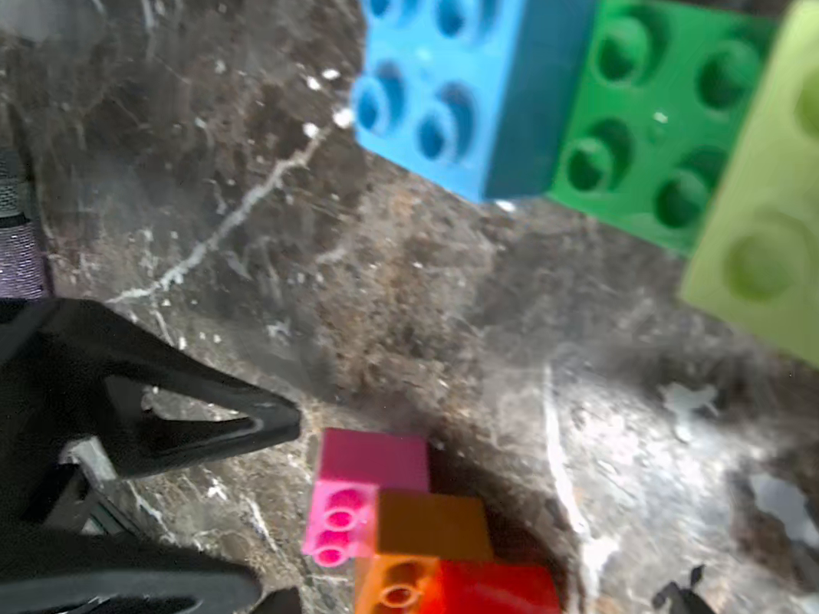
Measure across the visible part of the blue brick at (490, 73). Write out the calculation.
Real size ≈ 3.7 cm
Endpoints: (366, 41), (573, 95)
Size in the image = √((573 - 366)² + (95 - 41)²) = 214 px
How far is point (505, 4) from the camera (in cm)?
7.1
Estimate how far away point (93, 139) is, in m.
0.30
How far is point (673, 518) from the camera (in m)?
0.11
